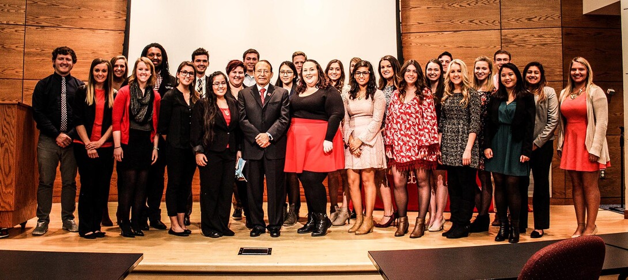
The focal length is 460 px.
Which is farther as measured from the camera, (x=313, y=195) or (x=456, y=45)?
(x=456, y=45)

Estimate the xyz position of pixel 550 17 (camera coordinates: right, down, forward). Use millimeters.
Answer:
(2905, -1507, 5672)

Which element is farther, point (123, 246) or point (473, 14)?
point (473, 14)

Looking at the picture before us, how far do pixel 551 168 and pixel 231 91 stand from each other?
396 cm

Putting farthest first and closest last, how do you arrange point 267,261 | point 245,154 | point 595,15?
point 595,15
point 245,154
point 267,261

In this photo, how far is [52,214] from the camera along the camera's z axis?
15.4 ft

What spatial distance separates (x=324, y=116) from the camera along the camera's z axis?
12.3 ft

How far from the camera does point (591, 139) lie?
142 inches

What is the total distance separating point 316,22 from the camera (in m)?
5.80

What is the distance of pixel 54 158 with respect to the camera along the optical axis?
3842 millimetres

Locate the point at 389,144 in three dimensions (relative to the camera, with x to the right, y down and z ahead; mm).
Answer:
(624, 38, 3832)

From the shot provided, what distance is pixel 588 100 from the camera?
3621mm

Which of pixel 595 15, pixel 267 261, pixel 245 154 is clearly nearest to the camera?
pixel 267 261

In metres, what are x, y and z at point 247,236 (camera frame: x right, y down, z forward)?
(-0.54, 0.78, 3.75)

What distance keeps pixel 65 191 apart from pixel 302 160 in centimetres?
202

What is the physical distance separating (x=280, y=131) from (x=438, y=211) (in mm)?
1542

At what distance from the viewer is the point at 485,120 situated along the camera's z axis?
3.71m

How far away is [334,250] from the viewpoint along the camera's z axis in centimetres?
324

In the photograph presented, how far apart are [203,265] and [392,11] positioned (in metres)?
4.09

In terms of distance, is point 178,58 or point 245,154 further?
point 178,58

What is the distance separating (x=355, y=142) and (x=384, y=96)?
1.45 feet

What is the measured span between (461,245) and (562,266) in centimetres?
232

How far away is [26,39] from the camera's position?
5684 millimetres
